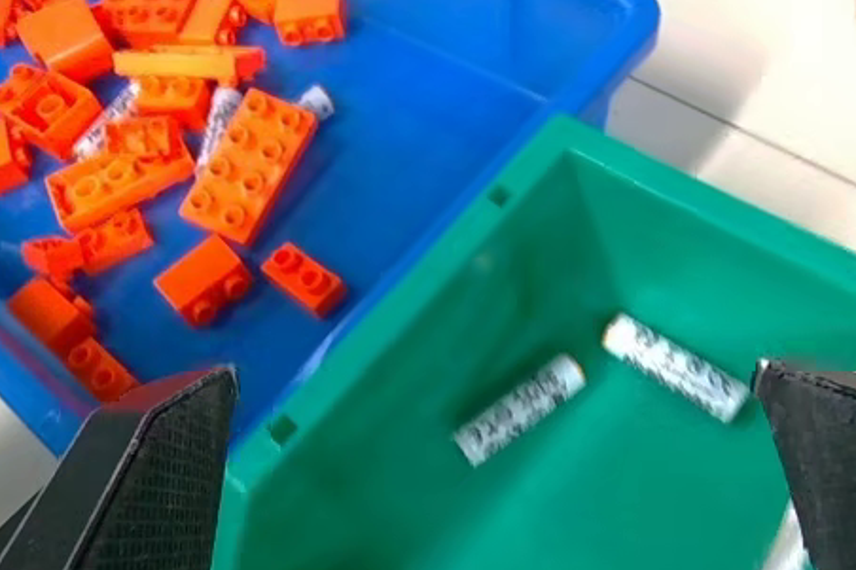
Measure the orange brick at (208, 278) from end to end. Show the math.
Real size ≈ 2.9 cm
Edge pixels: (175, 307), (235, 256)
Size in the image = √((235 - 175)² + (307 - 256)²) = 79 px
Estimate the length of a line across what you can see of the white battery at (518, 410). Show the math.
Real size ≈ 4.7 cm
Edge pixels: (464, 451), (579, 365)
Size in the image = √((579 - 464)² + (451 - 365)²) = 144 px
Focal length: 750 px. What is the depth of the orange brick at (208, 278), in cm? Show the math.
Depth = focal length × real size / size in the image = 750 × 2.9 / 79 = 27.5 cm
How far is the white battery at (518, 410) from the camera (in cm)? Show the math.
Depth = focal length × real size / size in the image = 750 × 4.7 / 144 = 24.5 cm
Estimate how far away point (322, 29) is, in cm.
33.2
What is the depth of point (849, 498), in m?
0.082
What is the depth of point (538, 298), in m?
0.237
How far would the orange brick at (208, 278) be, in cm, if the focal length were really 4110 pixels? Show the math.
Depth = focal length × real size / size in the image = 4110 × 2.9 / 79 = 150.9 cm
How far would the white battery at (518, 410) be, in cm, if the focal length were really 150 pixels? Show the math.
Depth = focal length × real size / size in the image = 150 × 4.7 / 144 = 4.9 cm
